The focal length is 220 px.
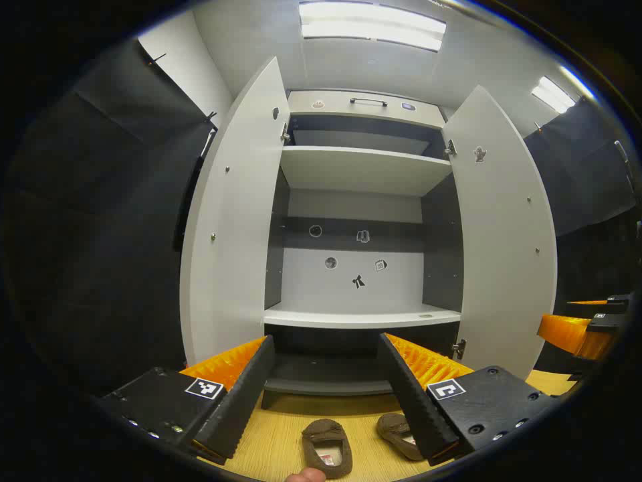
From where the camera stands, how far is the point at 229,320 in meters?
0.265

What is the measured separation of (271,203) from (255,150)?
166 mm

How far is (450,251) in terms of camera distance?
508 mm

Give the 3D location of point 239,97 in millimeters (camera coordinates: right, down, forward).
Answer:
(-130, -252, 242)

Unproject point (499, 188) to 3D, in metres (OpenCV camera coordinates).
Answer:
(0.344, -0.120, 0.297)

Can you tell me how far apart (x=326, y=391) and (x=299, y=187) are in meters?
0.728

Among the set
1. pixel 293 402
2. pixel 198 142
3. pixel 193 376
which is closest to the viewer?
pixel 193 376

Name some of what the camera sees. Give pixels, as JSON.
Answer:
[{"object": "open white shoe cabinet", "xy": [362, 318]}]

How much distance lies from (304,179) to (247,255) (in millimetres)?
436

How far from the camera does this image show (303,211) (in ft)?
2.407

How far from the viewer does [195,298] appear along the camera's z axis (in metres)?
0.187

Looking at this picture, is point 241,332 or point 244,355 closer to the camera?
point 244,355

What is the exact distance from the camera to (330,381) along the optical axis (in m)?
0.440

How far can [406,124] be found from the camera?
55.6 centimetres

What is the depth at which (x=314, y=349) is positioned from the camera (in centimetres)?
63.6

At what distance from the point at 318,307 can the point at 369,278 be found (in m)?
0.209

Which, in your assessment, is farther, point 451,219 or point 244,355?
point 451,219

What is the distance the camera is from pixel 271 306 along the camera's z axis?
56.4 cm
